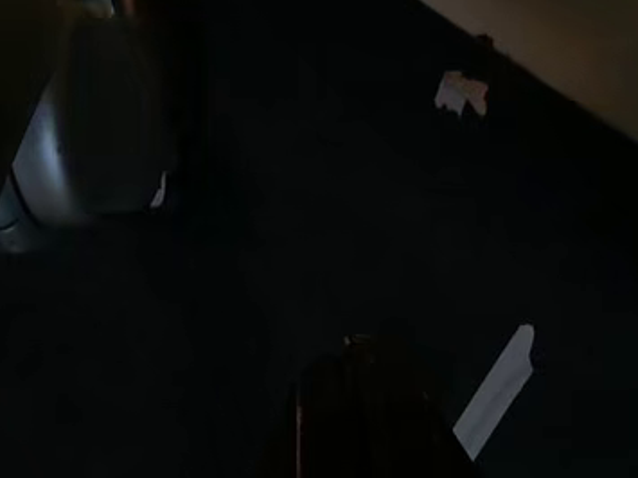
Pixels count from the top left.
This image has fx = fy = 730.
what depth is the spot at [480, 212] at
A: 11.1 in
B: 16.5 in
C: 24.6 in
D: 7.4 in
C

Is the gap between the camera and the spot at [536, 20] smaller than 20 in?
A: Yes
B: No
B

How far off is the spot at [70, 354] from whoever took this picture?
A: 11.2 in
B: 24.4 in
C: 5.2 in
B

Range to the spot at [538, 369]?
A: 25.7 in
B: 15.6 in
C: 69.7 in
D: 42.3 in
A

